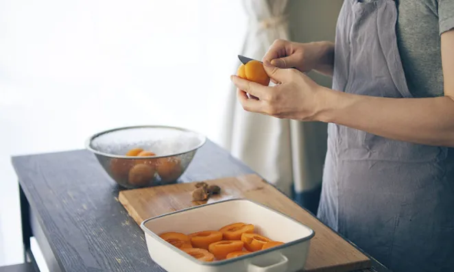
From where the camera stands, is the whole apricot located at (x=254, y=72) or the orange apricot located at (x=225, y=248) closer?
orange apricot

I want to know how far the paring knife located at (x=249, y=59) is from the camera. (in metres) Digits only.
1.5

